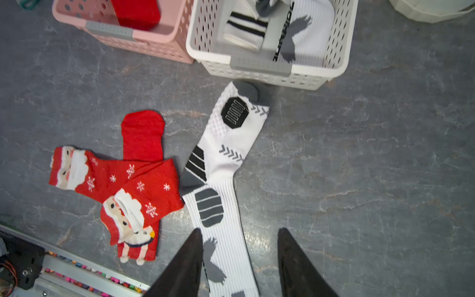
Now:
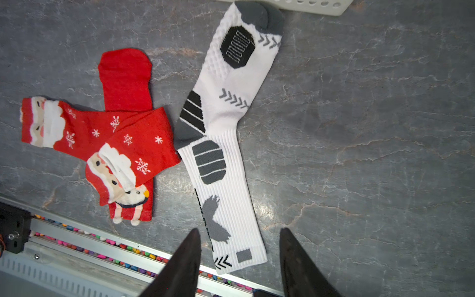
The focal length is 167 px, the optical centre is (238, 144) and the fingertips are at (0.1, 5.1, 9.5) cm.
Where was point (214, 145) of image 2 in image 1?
[214, 192]
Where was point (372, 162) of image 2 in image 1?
[350, 210]
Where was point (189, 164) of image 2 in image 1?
[192, 208]
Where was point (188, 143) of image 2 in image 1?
[192, 190]
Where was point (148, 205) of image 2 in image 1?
[153, 245]
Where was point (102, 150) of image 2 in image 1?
[117, 194]
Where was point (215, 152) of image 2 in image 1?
[214, 199]
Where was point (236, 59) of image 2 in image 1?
[233, 121]
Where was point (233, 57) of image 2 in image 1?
[231, 120]
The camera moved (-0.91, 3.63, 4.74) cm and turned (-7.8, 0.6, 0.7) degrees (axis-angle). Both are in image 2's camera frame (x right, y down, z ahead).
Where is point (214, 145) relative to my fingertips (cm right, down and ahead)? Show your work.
Same point in image 1: (214, 192)
Lens distortion: small, but non-square pixels can throw off triangulation
Estimated depth ≈ 24.6 cm
Right of the camera = (x - centre x) × depth / focal length = (214 - 238) × 24.6 / 167 = -3.5 cm
Down from the camera = (y - centre y) × depth / focal length = (145 - 144) × 24.6 / 167 = 0.1 cm
Offset = (right, down, depth) - fingertips = (-3.5, 0.1, 24.6) - (0.1, 5.1, 9.5) = (-3.6, -5.0, 15.1) cm
Would the fingertips close on that exact spot? no
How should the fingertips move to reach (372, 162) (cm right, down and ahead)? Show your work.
Same point in image 1: (350, 210)
Lens distortion: small
Without the rotation = (350, 210) rotated by (7.8, -0.6, -0.7) degrees = (344, 183)
Disparity in x = 344 - 372 = -28 px
Pixels from centre = 344 - 238 = 106 px
Depth = (focal length × move right - pixels from centre × move ahead) / disparity = (167 × (-0.91) - 106 × 4.74) / (-28) = (-151.97 - 502.44) / (-28) = -654.41 / (-28) = 23.4 cm
Right of the camera = (x - centre x) × depth / focal length = (372 - 238) × 23.4 / 167 = 18.8 cm
Down from the camera = (y - centre y) × depth / focal length = (162 - 144) × 23.4 / 167 = 2.5 cm
Offset = (right, down, depth) - fingertips = (18.8, 2.5, 23.4) - (0.1, 5.1, 9.5) = (18.7, -2.6, 13.9) cm
Would the fingertips close on that exact spot? no
